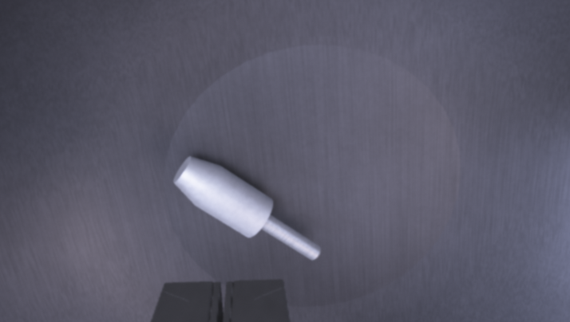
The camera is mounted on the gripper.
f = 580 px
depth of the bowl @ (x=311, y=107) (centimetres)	13.2
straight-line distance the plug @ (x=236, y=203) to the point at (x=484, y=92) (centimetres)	6.1
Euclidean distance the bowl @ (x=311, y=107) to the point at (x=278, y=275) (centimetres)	4.8
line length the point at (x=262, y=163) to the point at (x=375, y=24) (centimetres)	4.1
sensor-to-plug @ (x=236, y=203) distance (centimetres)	13.0
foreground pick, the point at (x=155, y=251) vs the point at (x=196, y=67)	point at (x=196, y=67)
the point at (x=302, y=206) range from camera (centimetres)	14.3
